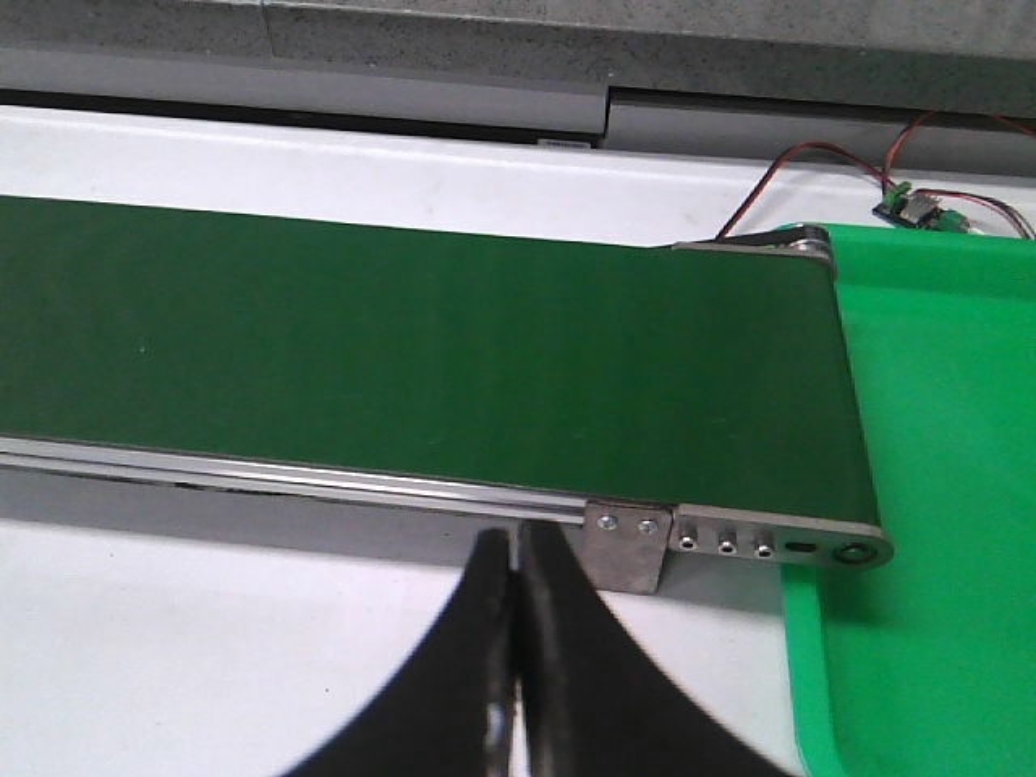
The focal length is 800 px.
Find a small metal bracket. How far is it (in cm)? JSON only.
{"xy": [624, 534], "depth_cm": 31.3}
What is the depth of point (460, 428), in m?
0.324
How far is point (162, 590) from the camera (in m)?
0.354
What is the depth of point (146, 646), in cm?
33.7
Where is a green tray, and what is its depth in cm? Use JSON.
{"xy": [912, 654], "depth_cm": 32.8}
